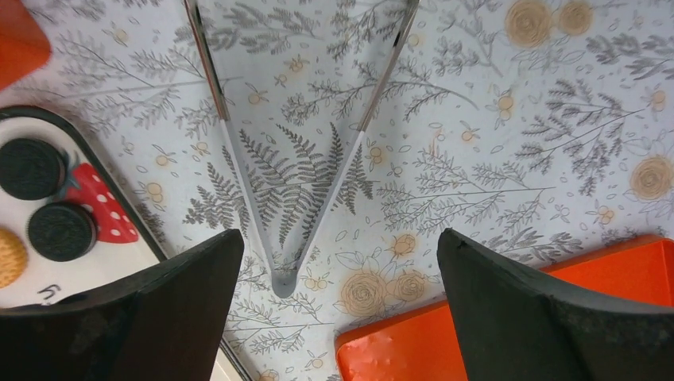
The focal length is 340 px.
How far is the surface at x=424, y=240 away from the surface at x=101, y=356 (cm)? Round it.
26 centimetres

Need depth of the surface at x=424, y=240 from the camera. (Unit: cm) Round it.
30 centimetres

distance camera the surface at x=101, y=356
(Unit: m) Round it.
0.06 metres

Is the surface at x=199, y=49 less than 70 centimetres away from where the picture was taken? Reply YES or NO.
YES

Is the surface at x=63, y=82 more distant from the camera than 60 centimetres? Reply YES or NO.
NO

